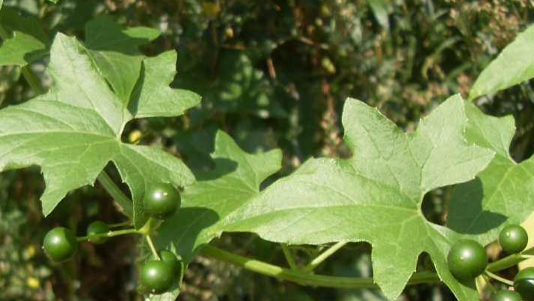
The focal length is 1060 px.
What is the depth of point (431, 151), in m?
0.252
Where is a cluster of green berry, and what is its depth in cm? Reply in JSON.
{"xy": [100, 233], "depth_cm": 26.6}
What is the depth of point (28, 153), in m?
0.253
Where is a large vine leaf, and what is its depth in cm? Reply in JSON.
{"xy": [56, 135], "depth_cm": 26.1}
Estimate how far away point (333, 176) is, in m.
0.245
